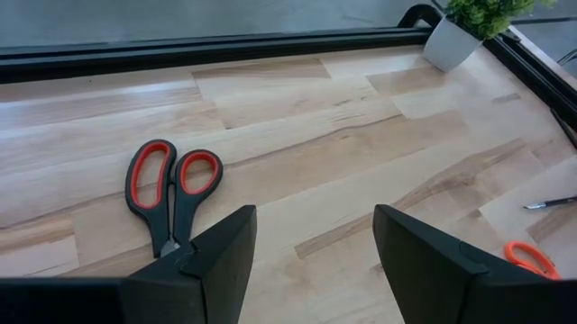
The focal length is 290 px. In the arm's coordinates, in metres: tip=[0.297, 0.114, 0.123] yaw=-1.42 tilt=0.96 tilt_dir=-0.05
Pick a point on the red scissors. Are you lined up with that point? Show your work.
Red scissors: pixel (545, 265)
Where the gripper would land if lowered straight down: (254, 287)
Offset right in the picture: about 0.307 m
Offset up in the picture: about 0.036 m
Picture right, in the arm's axes = (cos(yaw), sin(yaw)) = (cos(-1.42), sin(-1.42)) = (0.150, -0.989)
Picture up, in the arm's axes = (-sin(yaw), cos(yaw)) = (0.989, 0.150)
Move = offset right * picture right + offset up * picture up = 0.307 * (0.150, -0.989) + 0.036 * (0.989, 0.150) = (0.082, -0.298) m
New position = tip + move = (0.297, 0.114) + (0.082, -0.298) = (0.379, -0.184) m
Length of the move = sqrt(0.082^2 + (-0.298)^2) = 0.309 m
Lined up (within 0.02 m)? 0.309 >= 0.02, so no
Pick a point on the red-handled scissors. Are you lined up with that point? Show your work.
Red-handled scissors: pixel (153, 212)
Where the gripper would land if lowered straight down: (254, 287)
Offset right in the picture: about -0.083 m
Offset up in the picture: about 0.047 m
Picture right, in the arm's axes = (cos(yaw), sin(yaw)) = (cos(-1.42), sin(-1.42)) = (0.150, -0.989)
Picture up, in the arm's axes = (-sin(yaw), cos(yaw)) = (0.989, 0.150)
Move = offset right * picture right + offset up * picture up = -0.083 * (0.150, -0.989) + 0.047 * (0.989, 0.150) = (0.034, 0.089) m
New position = tip + move = (0.297, 0.114) + (0.034, 0.089) = (0.331, 0.203) m
Length of the move = sqrt(0.034^2 + 0.089^2) = 0.095 m
Lined up (within 0.02 m)? 0.095 >= 0.02, so no
